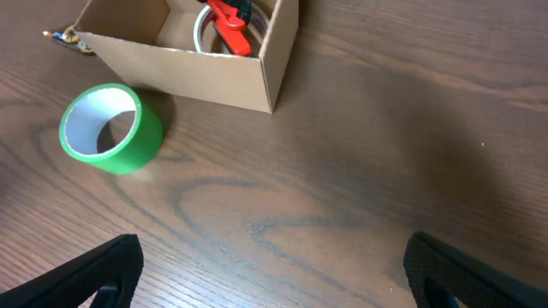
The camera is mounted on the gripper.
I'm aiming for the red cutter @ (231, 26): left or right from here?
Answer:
left
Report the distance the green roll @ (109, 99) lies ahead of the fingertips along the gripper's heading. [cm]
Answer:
23.7
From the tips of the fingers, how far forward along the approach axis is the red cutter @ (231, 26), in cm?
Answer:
27.4
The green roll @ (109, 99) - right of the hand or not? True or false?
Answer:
false
